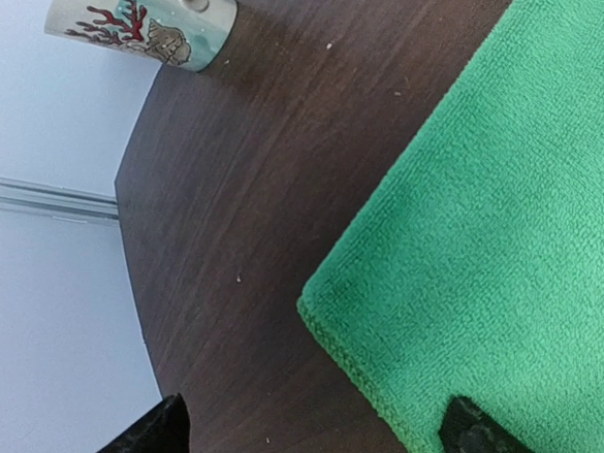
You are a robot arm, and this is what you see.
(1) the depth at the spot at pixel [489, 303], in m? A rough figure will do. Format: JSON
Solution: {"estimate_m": 0.08}
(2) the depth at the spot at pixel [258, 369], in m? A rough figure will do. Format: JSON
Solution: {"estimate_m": 0.16}
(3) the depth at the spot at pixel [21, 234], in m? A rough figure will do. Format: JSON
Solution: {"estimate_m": 0.35}
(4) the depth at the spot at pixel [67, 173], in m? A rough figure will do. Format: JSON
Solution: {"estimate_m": 0.41}
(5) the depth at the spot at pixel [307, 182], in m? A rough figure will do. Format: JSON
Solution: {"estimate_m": 0.15}
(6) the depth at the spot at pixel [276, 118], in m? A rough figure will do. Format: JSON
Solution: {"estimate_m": 0.18}
